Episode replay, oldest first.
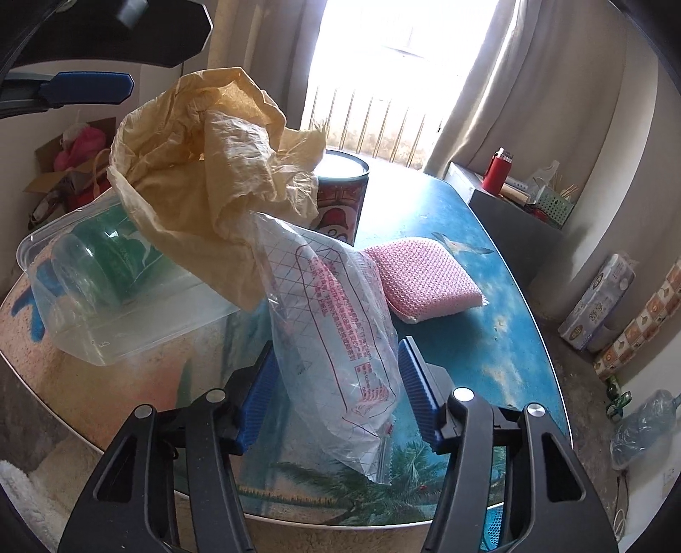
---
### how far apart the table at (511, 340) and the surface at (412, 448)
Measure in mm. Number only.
158

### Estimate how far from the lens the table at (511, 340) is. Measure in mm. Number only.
214

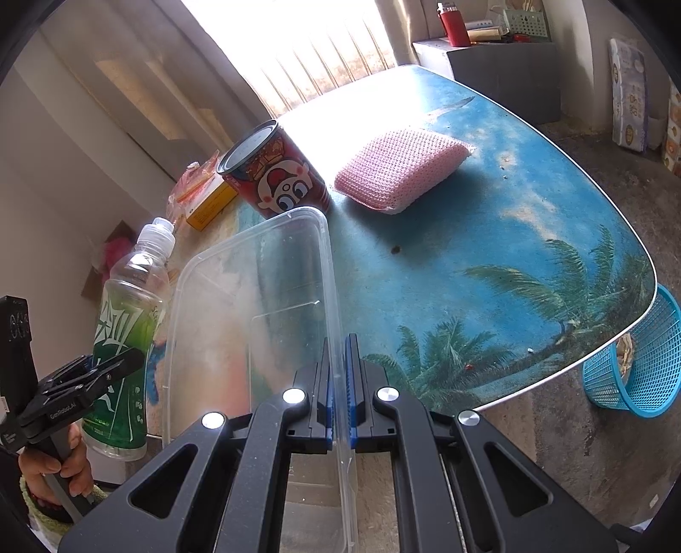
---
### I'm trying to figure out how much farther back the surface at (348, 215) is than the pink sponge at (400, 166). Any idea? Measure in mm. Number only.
45

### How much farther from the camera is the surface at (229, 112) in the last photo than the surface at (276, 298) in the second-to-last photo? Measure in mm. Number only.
802

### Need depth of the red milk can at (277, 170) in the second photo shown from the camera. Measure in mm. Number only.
180

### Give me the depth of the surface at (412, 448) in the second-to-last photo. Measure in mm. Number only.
131

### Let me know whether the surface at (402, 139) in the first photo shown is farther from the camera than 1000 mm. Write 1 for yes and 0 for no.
1

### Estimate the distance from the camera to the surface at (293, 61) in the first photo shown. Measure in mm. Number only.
760

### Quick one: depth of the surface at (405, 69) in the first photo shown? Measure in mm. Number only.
1469

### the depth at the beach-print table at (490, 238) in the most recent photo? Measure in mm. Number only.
153

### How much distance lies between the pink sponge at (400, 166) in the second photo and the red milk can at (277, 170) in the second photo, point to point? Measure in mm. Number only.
92

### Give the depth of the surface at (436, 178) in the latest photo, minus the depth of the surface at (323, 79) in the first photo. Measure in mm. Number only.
-1462

